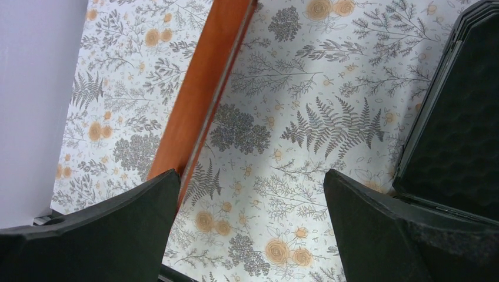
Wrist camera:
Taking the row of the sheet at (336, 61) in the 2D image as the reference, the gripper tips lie below it.
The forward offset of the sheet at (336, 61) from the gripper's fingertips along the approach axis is 27.9 centimetres.
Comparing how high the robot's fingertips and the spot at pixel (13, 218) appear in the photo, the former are higher.
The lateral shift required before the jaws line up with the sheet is 13.6 centimetres right.
